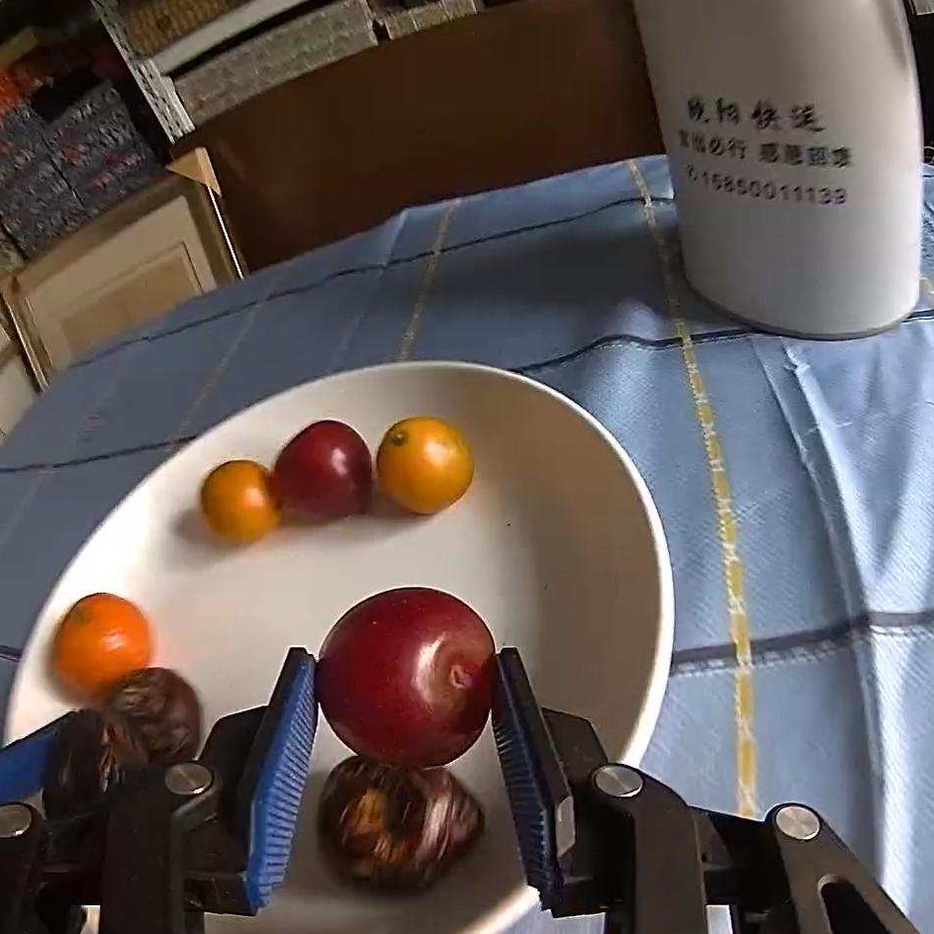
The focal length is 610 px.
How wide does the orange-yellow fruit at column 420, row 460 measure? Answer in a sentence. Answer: To fit around the orange-yellow fruit at column 420, row 460, the fingers should spread 0.035 m.
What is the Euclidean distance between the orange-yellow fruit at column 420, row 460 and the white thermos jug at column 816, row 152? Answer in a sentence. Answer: The orange-yellow fruit at column 420, row 460 and the white thermos jug at column 816, row 152 are 0.206 m apart.
